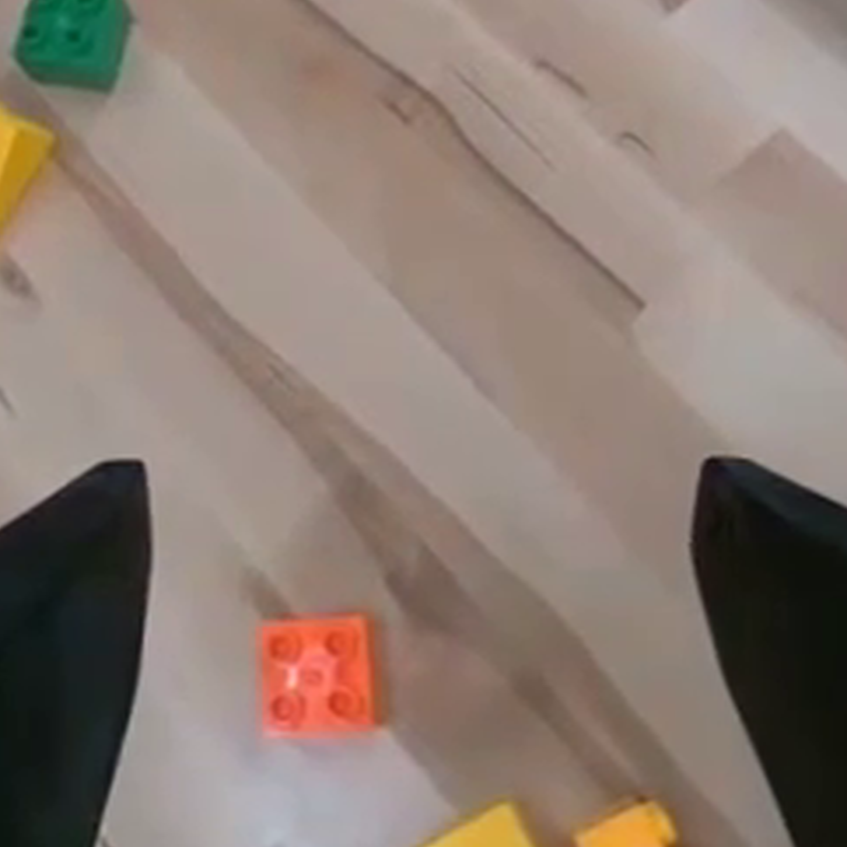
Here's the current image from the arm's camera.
Prompt: Tell me the width of the orange block located at 320,670 in the real world. [inches]
Response: approx. 1.2 inches

